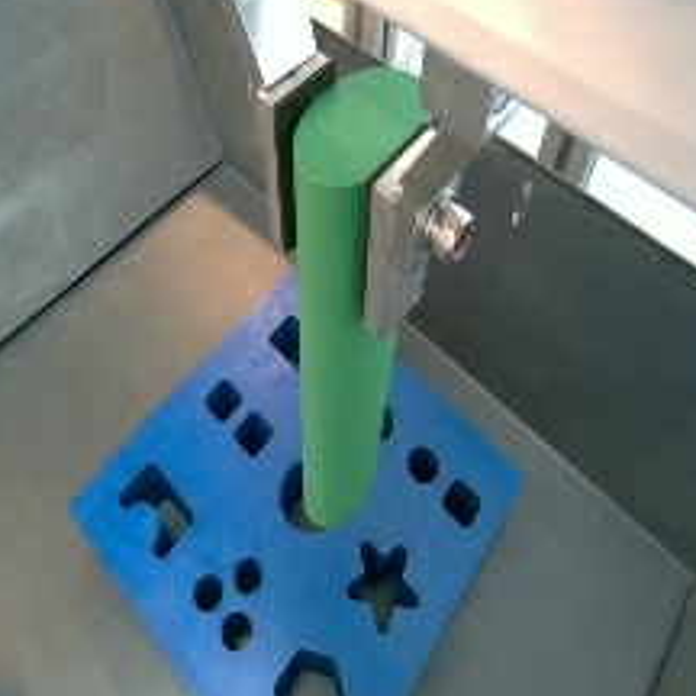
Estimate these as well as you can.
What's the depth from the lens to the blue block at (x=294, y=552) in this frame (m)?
0.329 metres.
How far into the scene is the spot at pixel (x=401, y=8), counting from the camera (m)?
0.084 metres.
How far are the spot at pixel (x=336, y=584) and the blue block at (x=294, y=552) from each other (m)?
0.032 metres.
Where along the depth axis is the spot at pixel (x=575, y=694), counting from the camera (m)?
0.348 metres.
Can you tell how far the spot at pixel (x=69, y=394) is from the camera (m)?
0.428 metres.
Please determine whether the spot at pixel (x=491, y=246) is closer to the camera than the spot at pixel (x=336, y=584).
No.
